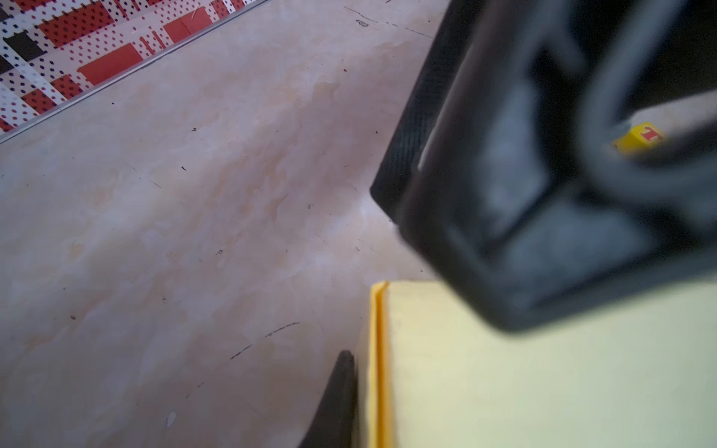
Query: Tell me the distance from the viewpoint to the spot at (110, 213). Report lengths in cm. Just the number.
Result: 21.4
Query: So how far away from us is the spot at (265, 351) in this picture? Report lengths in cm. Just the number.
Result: 16.8
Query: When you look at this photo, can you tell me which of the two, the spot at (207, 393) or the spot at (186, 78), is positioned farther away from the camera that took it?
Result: spot at (186, 78)
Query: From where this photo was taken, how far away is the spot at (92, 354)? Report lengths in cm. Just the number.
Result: 16.6
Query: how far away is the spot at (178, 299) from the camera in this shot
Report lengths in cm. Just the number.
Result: 18.2
